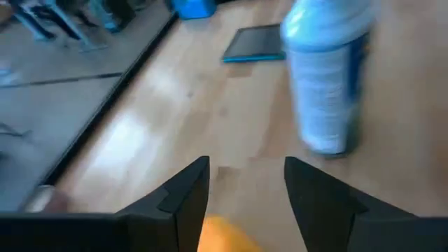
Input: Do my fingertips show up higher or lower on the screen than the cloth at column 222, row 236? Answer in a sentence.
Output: In the photo, the fingertips appear higher than the cloth at column 222, row 236.
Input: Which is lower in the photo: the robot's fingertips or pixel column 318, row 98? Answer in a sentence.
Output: In the photo, the robot's fingertips appear lower than pixel column 318, row 98.
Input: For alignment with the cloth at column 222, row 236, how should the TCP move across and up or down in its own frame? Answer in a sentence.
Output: The alignment correction needed for the cloth at column 222, row 236 in the gripper's own frame is 1.3 cm to the left and 11.6 cm down.
